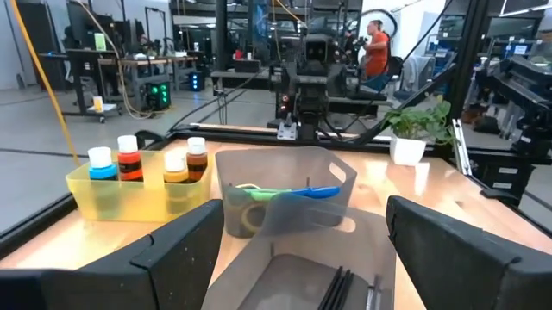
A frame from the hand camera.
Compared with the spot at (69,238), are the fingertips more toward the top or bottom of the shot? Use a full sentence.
The fingertips are closer to the top edge than the spot at (69,238).

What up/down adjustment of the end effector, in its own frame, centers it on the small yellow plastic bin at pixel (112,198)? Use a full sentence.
The up/down offset of the small yellow plastic bin at pixel (112,198) from the tool axis, in the end effector's frame, is 13.1 centimetres down.

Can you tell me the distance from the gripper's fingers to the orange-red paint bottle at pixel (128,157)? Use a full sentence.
The separation between the fingertips and the orange-red paint bottle at pixel (128,157) measures 42.3 centimetres.

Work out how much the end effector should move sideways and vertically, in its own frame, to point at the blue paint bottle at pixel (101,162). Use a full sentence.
To line the gripper up with the blue paint bottle at pixel (101,162) in its own frame, it should move 26.2 centimetres left and 8.3 centimetres down.

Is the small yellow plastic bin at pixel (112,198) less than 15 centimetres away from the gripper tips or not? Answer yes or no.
No

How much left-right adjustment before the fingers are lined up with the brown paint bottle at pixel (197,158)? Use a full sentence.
I need to move sideways to line up with the brown paint bottle at pixel (197,158), and the move is 14.1 centimetres left.

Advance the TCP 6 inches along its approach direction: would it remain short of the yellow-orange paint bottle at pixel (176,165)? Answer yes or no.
Yes

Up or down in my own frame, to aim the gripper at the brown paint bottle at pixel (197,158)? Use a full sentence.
In gripper coordinates, the vertical direction toward the brown paint bottle at pixel (197,158) is down.

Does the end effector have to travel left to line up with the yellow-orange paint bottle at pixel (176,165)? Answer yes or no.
Yes

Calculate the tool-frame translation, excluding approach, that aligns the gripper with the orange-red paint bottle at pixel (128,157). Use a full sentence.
In the gripper's own frame, pointing the fingers straight at the orange-red paint bottle at pixel (128,157) calls for a shift of 25.3 centimetres left and 9.5 centimetres down.

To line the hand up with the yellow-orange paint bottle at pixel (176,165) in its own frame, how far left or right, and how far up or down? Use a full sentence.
The in-plane displacement from the gripper axis to the yellow-orange paint bottle at pixel (176,165) amounts to 16.4 centimetres left and 9.7 centimetres down.

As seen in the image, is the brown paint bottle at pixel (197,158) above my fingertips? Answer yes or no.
Yes.

